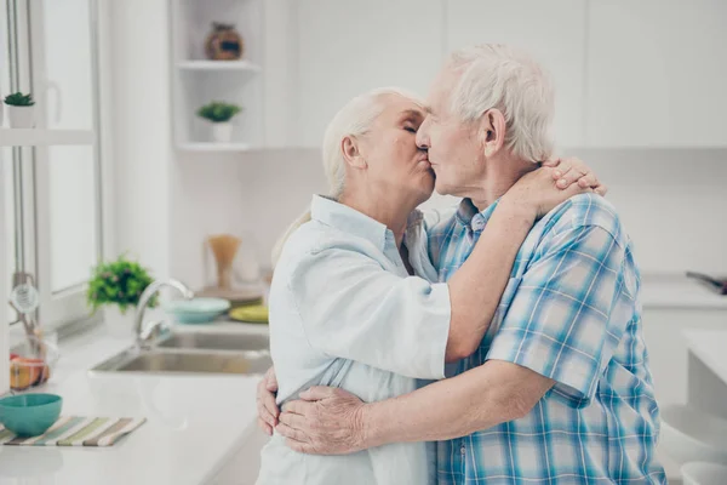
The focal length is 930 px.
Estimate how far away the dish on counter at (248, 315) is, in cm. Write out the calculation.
Edge pixels: (228, 313), (268, 313)
Real size ≈ 15.4 cm
Size in the image = 268 - 228 = 40 px
Distance from the camera = focal length · real size / size in the image = 930 · 15.4 / 40 = 358.1 cm
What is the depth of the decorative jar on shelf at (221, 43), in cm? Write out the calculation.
Edge pixels: (223, 23), (223, 60)
Real size ≈ 15.5 cm
Size in the image = 60 - 23 = 37 px
Distance from the camera = focal length · real size / size in the image = 930 · 15.5 / 37 = 389.6 cm
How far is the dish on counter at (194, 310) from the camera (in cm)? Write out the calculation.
Edge pixels: (165, 311), (230, 307)
Real size ≈ 24.4 cm
Size in the image = √((230 - 165)² + (311 - 307)²) = 65 px
Distance from the camera = focal length · real size / size in the image = 930 · 24.4 / 65 = 349.1 cm
